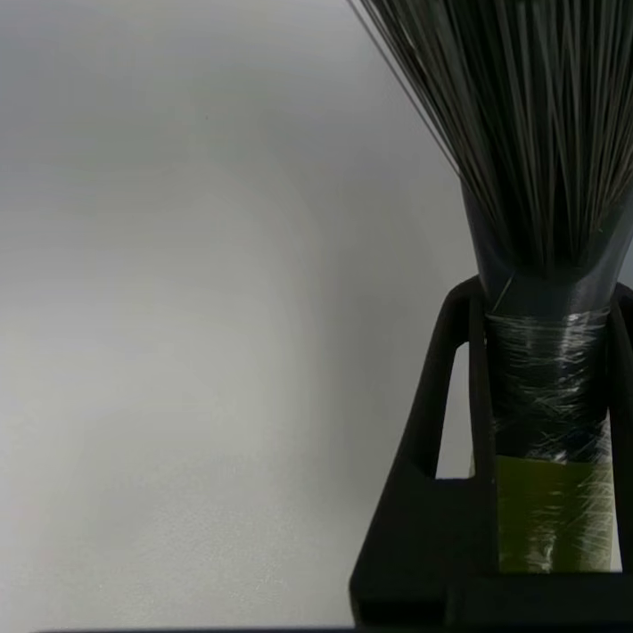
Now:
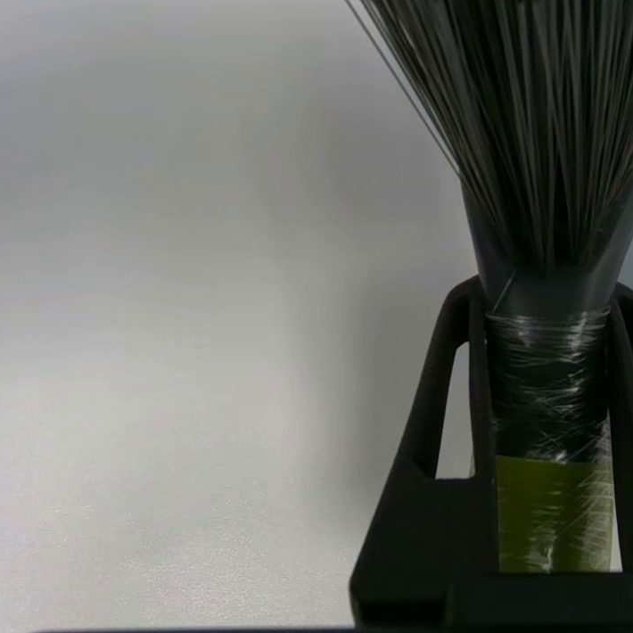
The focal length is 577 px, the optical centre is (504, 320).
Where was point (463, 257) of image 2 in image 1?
[408, 164]
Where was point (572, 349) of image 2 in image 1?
moved
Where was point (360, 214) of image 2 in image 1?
[306, 132]
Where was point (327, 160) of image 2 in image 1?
[268, 85]
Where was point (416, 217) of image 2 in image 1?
[360, 131]
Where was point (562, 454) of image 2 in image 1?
moved
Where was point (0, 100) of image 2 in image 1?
out of view
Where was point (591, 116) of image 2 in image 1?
on the gripper
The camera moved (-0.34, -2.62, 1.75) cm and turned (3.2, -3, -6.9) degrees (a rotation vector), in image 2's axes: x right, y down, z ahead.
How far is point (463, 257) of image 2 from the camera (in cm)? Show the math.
In image 1: (408, 164)
Lens distortion: small
With the camera's turn undone = (408, 164) rotated by (-3.2, 3, 6.9) degrees = (457, 191)
Parallax in y = 191 - 257 = -66 px
Pixels from centre = 191 - 320 = -129 px
Depth = (focal length · move down - pixels from centre · move ahead) / parallax = (577 · (-2.62) - (-129) · 1.75) / (-66) = (-1511.74 - (-225.75)) / (-66) = -1285.99 / (-66) = 19.5 cm
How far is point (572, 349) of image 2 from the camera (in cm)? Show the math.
In image 1: it moved, so can't triangulate
Depth ≈ 10.3 cm
